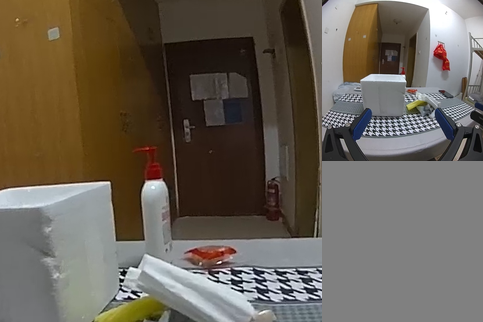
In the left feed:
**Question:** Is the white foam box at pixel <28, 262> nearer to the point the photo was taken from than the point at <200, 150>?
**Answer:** yes

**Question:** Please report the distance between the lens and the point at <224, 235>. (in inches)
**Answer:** The point at <224, 235> sits about 131.0 in away.

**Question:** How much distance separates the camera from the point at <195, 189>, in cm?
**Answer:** Depth: 414.2 cm.

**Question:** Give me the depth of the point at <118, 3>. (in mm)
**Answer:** 2436 mm, roughly.

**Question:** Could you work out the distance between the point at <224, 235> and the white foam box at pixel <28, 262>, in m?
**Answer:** Somewhere around 3.147 m.

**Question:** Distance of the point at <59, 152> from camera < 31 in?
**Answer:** no

